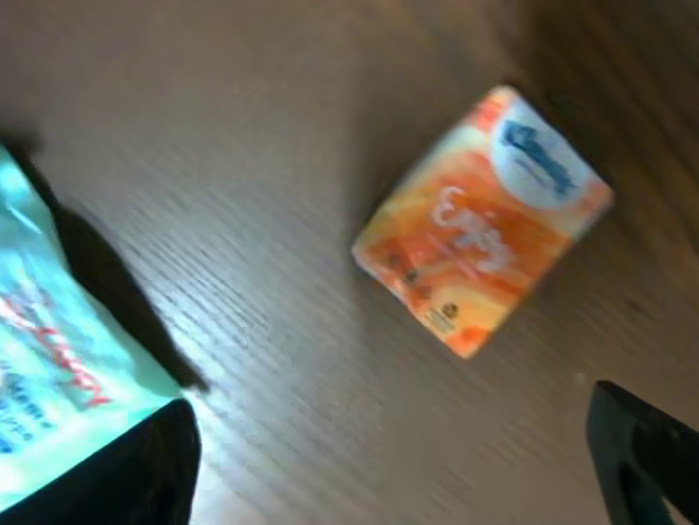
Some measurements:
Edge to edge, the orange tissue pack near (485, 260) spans 3 in.
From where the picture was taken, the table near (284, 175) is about 7 in away.
